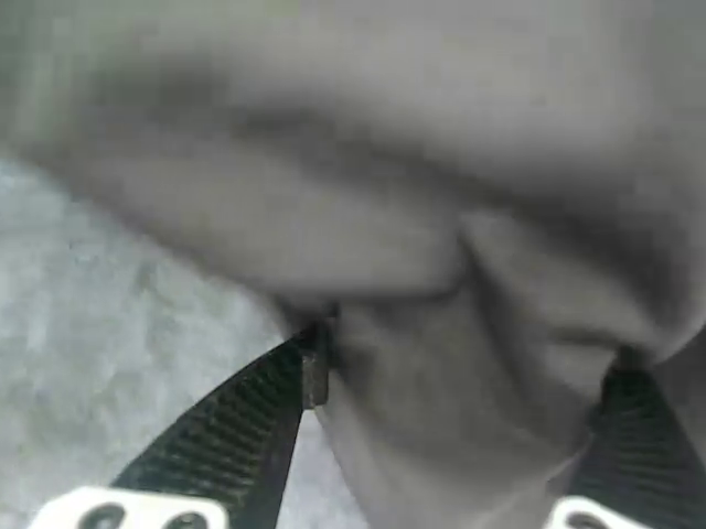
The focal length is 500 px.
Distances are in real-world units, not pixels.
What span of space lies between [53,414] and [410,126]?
119 mm

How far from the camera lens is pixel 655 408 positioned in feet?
0.311

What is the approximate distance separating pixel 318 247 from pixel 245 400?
37mm

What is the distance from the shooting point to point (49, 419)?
0.134 meters

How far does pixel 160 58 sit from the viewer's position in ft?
0.319

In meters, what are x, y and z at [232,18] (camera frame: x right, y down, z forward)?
(-0.025, -0.047, 0.094)

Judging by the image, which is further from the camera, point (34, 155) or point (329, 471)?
point (329, 471)

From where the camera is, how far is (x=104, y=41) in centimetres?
9.5

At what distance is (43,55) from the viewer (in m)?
0.095

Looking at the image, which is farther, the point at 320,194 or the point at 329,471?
the point at 329,471

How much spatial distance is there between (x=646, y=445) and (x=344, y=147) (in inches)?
3.12

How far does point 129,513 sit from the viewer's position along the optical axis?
0.070 meters

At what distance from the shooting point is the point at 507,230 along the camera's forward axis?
110 mm

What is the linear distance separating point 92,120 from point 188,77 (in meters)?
0.022

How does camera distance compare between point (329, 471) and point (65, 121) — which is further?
point (329, 471)

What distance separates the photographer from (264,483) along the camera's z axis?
0.085 meters

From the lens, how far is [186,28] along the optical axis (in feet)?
0.311

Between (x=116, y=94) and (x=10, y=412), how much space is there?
93 millimetres

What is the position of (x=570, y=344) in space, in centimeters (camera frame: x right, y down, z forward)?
(4.6, 1.8, 11.0)

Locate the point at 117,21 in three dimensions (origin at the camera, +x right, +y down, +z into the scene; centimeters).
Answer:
(-4.6, -4.6, 9.3)

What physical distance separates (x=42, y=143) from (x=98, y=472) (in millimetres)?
94
